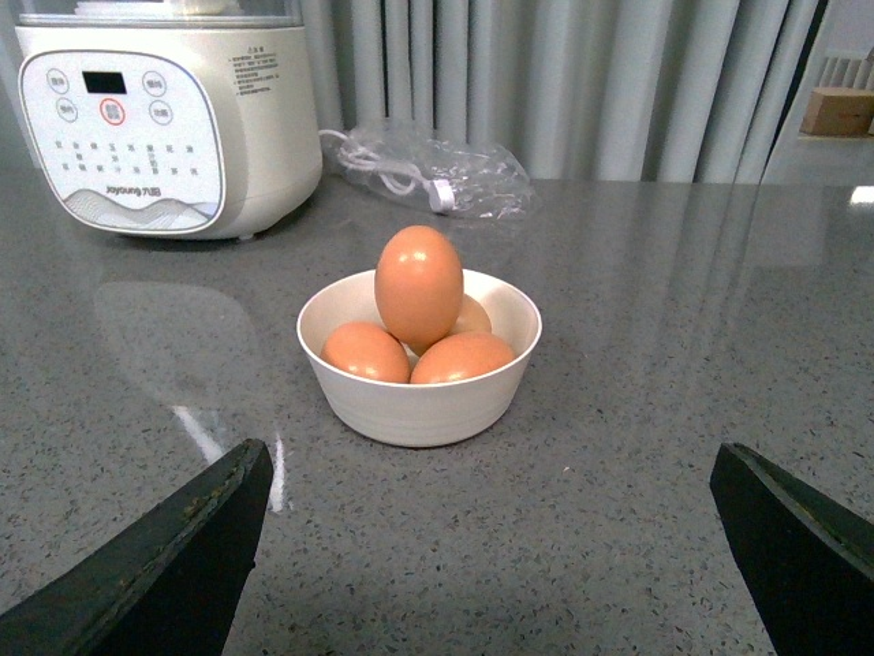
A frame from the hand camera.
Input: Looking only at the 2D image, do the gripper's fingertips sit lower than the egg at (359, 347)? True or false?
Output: true
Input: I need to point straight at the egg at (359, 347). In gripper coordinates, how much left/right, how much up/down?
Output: 4.5 cm left and 6.4 cm down
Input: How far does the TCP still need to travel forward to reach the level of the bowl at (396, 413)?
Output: 11.1 cm
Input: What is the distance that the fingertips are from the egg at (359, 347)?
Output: 16.3 cm
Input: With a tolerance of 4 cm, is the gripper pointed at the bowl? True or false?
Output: false
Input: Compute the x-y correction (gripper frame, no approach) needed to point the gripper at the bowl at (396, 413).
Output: 2.6 cm left and 7.8 cm down
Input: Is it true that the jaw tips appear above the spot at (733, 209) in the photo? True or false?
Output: false
